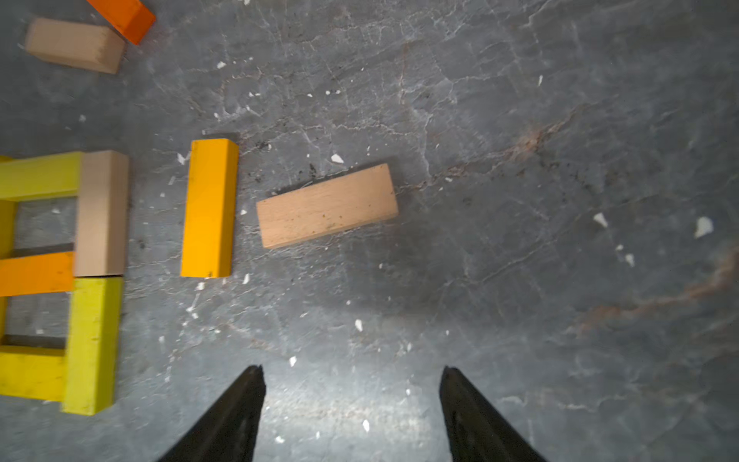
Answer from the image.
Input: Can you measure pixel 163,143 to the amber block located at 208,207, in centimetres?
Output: Roughly 8.2 centimetres in a straight line.
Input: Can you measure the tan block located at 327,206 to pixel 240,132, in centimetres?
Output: Roughly 9.5 centimetres in a straight line.
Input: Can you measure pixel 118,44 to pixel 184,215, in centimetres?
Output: Roughly 15.8 centimetres in a straight line.
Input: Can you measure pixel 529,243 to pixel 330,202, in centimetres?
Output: Roughly 12.3 centimetres in a straight line.
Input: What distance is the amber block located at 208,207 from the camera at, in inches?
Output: Looks like 7.1 inches.
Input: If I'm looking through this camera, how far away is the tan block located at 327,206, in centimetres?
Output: 16.6 centimetres from the camera.
